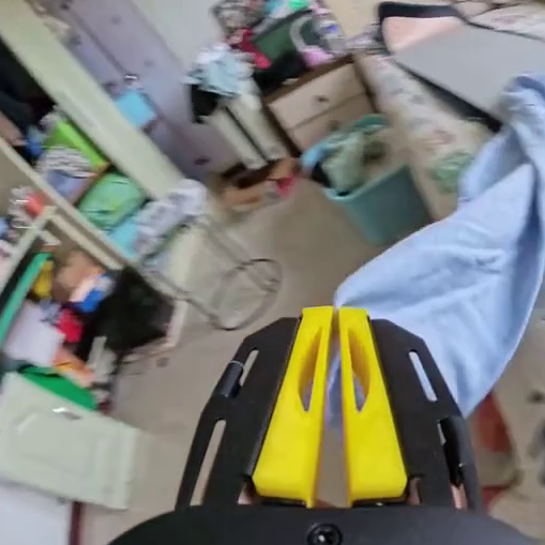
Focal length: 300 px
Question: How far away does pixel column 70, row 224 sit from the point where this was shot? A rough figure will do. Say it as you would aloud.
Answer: Four feet

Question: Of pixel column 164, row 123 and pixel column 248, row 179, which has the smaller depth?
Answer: Pixel column 248, row 179

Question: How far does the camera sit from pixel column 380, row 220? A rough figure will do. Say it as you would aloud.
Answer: Three feet

